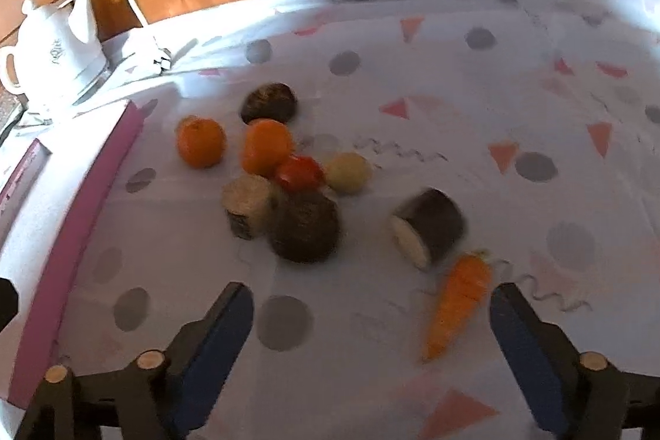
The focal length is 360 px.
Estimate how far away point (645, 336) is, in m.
0.137
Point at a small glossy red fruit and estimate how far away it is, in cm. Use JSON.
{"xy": [299, 172], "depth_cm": 22.2}
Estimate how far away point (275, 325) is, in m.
0.173
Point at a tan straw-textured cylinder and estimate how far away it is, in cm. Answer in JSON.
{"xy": [249, 204], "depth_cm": 20.3}
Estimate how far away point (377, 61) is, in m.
0.332
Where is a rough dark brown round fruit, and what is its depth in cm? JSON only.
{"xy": [305, 225], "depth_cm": 19.1}
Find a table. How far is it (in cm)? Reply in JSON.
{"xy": [642, 140], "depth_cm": 23.3}
